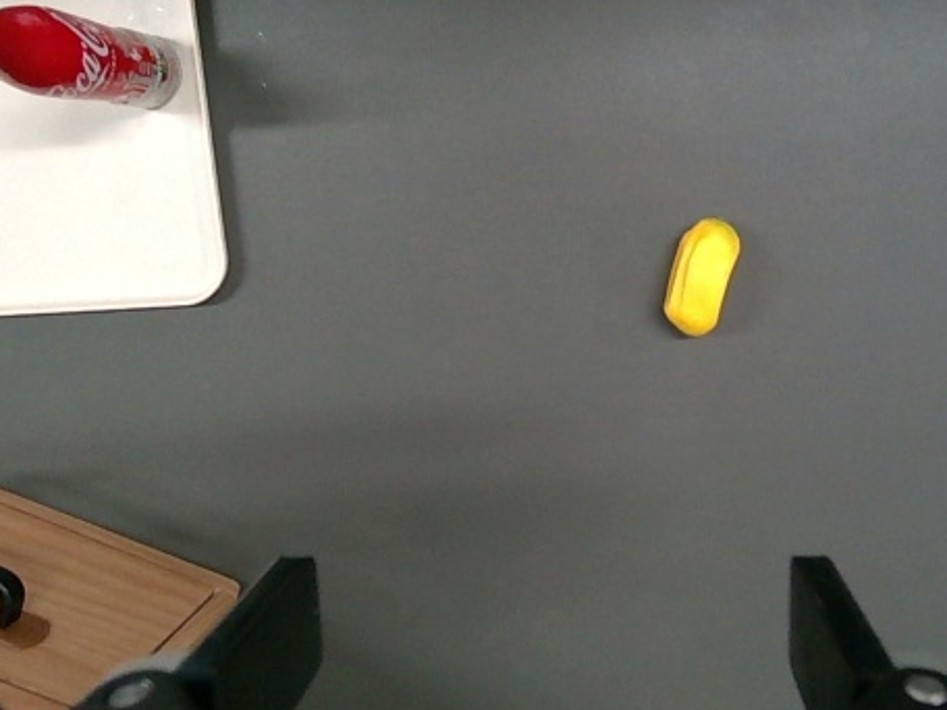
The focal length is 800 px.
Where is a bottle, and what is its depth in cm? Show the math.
Location: (57, 57)
Edges: (35, 94), (59, 10)
Span in the image = sqrt((59 - 35)**2 + (94 - 10)**2) = 87 px
Actual span ~ 5.1 cm
Depth = focal length * actual span / span in the image = 800 * 5.1 / 87 = 46.9 cm
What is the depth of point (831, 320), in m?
0.602
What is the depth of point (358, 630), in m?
0.646
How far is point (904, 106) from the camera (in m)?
0.578
